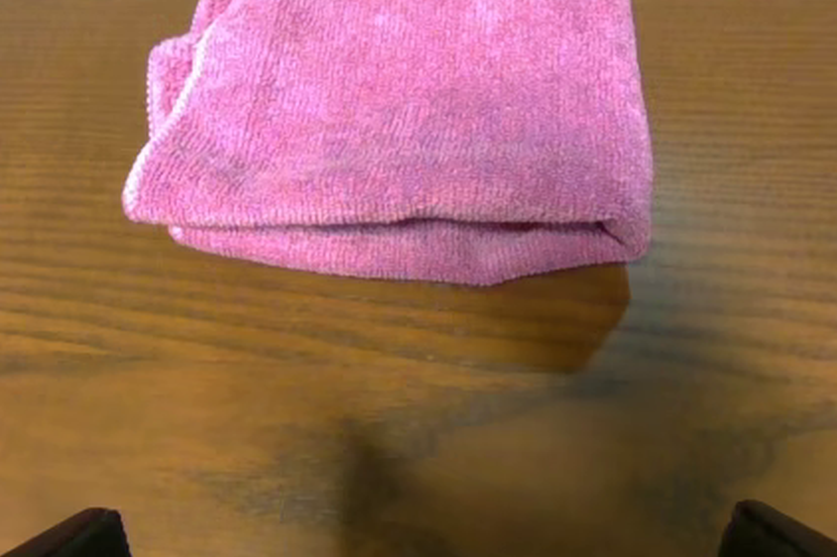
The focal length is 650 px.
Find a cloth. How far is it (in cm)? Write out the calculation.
Position in the image: (395, 106)
Edges: (149, 117), (645, 117)
Apparent size = 645 - 149 = 496 px
True size ≈ 15.1 cm
Distance from the camera = focal length · true size / apparent size = 650 · 15.1 / 496 = 19.8 cm
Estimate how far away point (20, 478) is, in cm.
18.9
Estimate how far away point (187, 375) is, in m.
0.198
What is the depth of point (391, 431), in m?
0.183
